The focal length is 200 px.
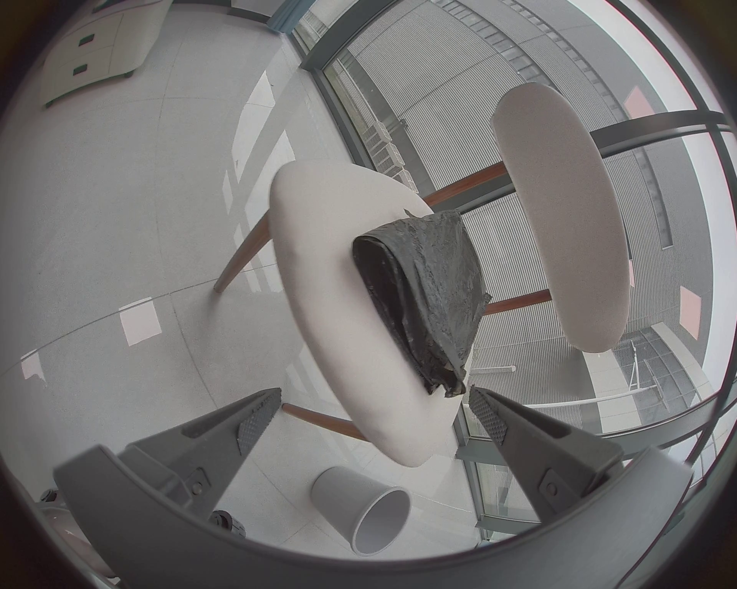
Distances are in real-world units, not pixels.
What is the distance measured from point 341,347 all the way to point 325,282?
4.8 cm

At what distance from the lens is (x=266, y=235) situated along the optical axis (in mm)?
213

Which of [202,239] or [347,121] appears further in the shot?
[347,121]

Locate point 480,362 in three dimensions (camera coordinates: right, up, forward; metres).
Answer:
(0.536, -0.328, 0.846)

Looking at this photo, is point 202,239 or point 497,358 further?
point 497,358

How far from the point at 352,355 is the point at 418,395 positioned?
0.097m

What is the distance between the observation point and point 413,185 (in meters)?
0.778

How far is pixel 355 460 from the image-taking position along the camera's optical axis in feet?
1.804

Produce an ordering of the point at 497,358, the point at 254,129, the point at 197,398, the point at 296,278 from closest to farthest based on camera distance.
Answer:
the point at 296,278, the point at 197,398, the point at 254,129, the point at 497,358

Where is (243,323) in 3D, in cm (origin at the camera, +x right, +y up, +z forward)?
(-30.8, -7.3, 44.5)

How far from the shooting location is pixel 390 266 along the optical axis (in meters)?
0.152

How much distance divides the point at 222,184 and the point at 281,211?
0.546 metres

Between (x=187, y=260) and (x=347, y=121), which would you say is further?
(x=347, y=121)

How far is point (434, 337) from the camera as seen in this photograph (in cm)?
16.2

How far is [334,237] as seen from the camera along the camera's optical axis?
15.6cm

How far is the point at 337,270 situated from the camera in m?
0.151

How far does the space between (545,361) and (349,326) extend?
3.106ft

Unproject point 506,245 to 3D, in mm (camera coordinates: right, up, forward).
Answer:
(517, 179, 640)

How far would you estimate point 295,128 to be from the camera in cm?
68.8

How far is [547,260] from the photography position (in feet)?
0.883

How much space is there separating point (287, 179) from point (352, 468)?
77.9 centimetres

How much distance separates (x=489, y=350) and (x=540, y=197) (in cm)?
75.8

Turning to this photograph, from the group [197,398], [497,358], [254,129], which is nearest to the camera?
[197,398]
